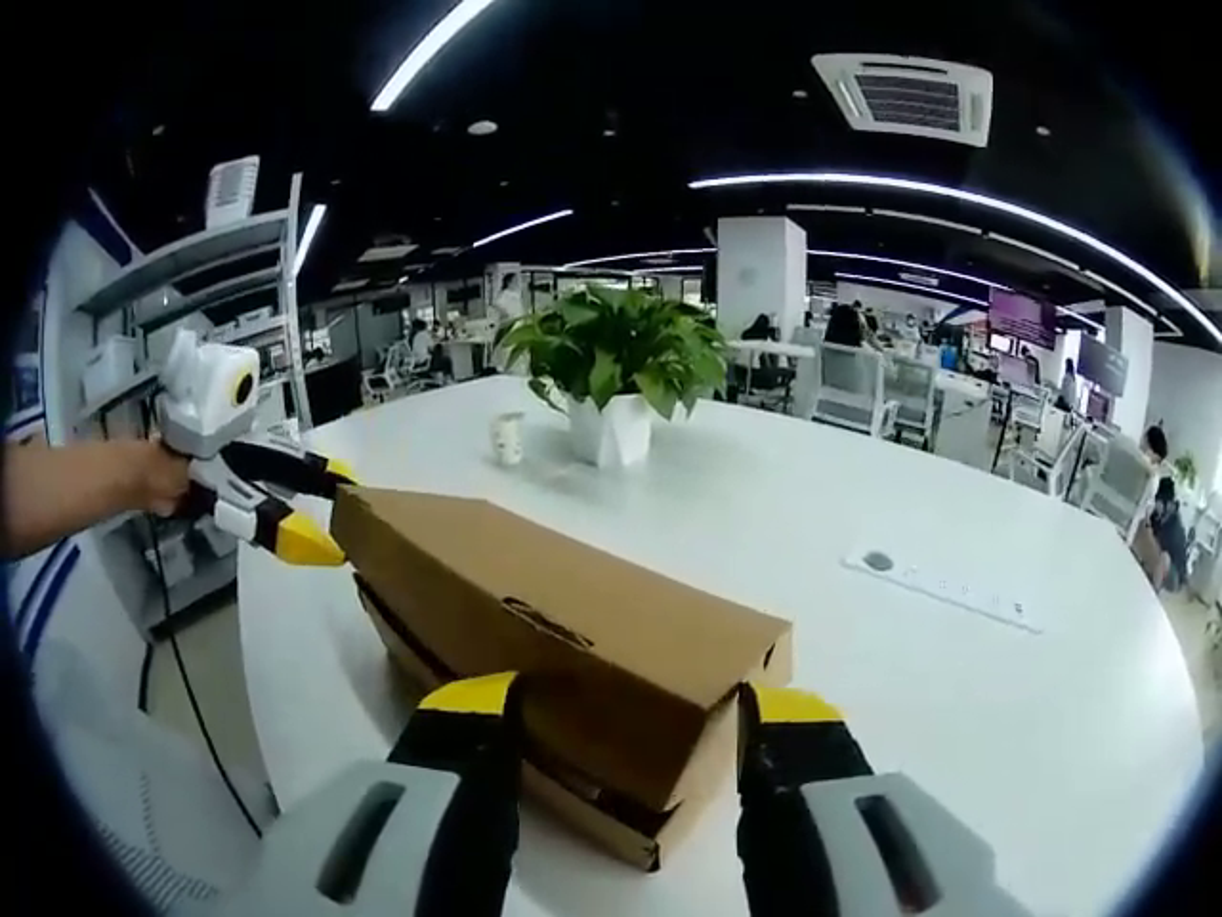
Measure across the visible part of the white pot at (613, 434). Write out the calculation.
Real size ≈ 13.5 cm
Opposite edges: (571, 433), (649, 430)
Apparent size = sqrt((649 - 571)^2 + (433 - 430)^2) = 78 px
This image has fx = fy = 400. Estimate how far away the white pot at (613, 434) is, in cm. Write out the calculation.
Distance from the camera = focal length * real size / apparent size = 400 * 13.5 / 78 = 69.2 cm
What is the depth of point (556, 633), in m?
0.117
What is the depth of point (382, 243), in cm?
413.8
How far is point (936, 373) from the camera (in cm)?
208.6
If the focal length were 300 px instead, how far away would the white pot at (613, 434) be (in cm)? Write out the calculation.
Distance from the camera = focal length * real size / apparent size = 300 * 13.5 / 78 = 51.9 cm
